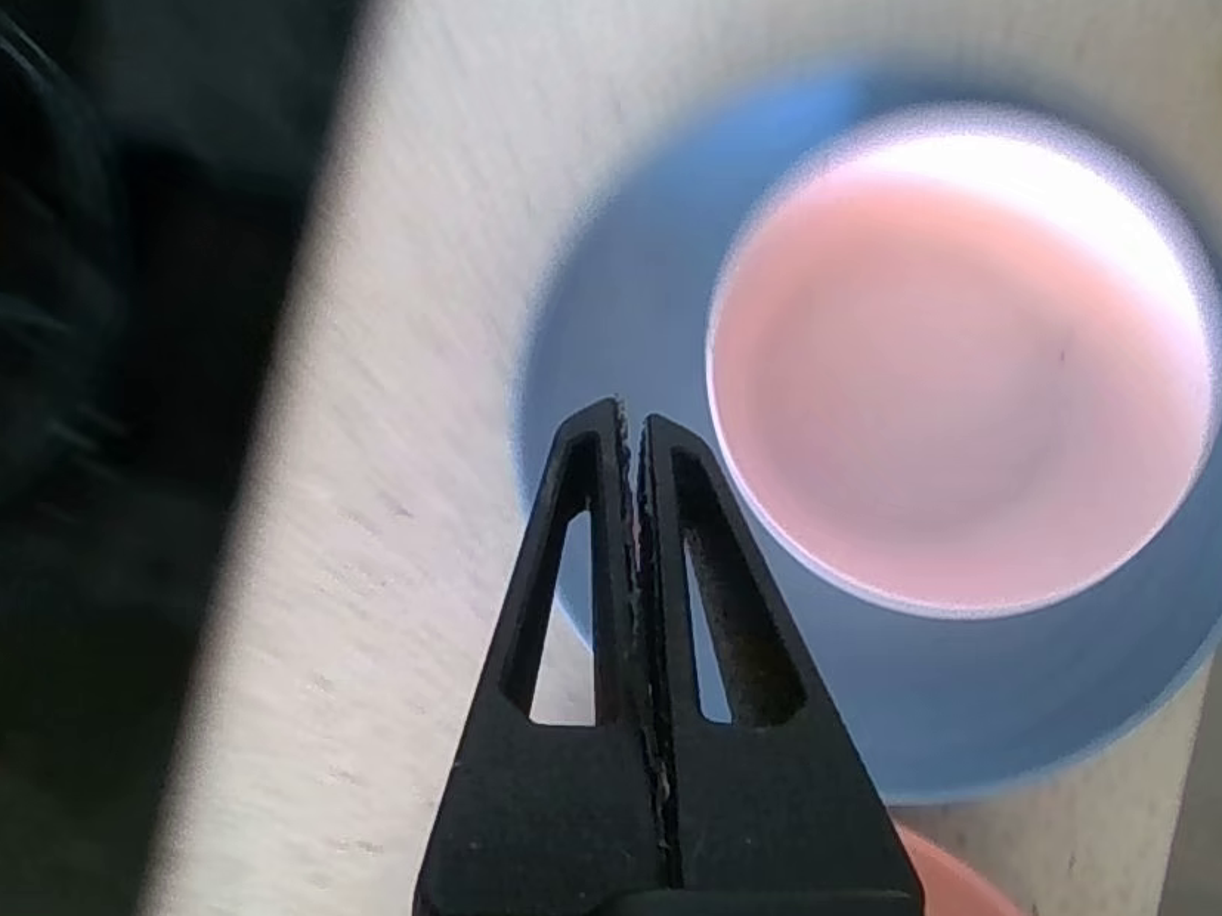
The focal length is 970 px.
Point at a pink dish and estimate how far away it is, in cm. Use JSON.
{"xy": [962, 346], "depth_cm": 27.7}
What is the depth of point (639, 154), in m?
0.290
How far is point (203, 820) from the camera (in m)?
0.275
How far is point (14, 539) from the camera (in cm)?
29.3
